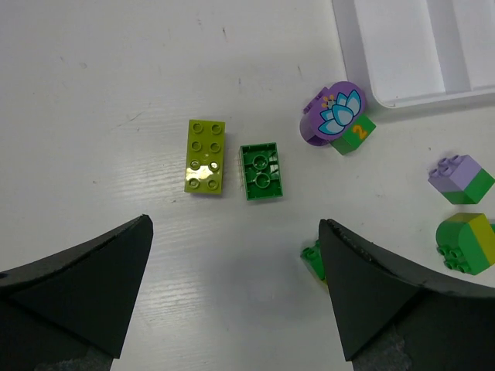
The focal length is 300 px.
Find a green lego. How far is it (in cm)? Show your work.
Location: (258, 158)
Edge pixels: (257, 144), (264, 198)
Span in the image = √((264 - 257)² + (198 - 144)²) = 54 px
Physical span ≈ 4.8 cm
Depth = focal length × physical span / span in the image = 300 × 4.8 / 54 = 26.7 cm
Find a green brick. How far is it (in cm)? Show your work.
Location: (363, 127)
Edge pixels: (338, 151), (371, 120)
Span in the image = √((371 - 338)² + (151 - 120)²) = 45 px
Physical span ≈ 4.2 cm
Depth = focal length × physical span / span in the image = 300 × 4.2 / 45 = 28.0 cm
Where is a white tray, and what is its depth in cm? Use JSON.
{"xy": [420, 56], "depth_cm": 32.3}
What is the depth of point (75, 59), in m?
0.294
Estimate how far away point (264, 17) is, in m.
0.314
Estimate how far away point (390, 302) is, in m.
0.077
